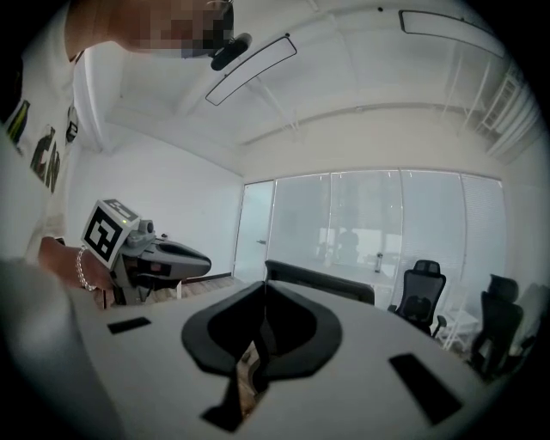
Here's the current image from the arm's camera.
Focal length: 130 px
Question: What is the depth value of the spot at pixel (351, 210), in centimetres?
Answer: 178.2 centimetres

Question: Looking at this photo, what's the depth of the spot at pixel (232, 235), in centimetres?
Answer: 304.3 centimetres

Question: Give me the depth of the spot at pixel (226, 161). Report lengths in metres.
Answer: 2.906 metres

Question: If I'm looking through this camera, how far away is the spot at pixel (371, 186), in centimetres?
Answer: 164.4 centimetres

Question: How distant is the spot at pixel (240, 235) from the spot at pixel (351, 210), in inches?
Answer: 96.4 inches

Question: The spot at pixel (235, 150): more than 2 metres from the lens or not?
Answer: Yes

